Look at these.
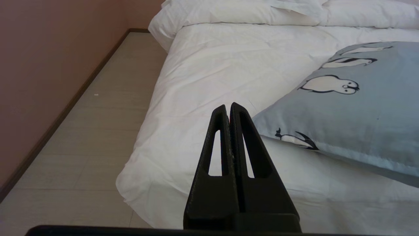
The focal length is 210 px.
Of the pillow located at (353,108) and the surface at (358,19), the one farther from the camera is the surface at (358,19).
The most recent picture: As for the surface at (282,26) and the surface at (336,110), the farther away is the surface at (282,26).
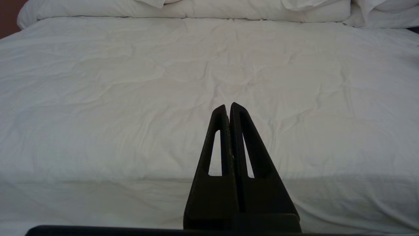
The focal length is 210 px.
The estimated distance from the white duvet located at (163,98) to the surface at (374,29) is 1232 mm.
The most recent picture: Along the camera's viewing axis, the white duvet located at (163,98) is 575 mm out.
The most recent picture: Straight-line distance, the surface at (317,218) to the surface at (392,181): 178 mm.
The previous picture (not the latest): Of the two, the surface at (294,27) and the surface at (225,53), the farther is the surface at (294,27).
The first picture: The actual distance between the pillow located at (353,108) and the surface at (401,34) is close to 1136 mm.
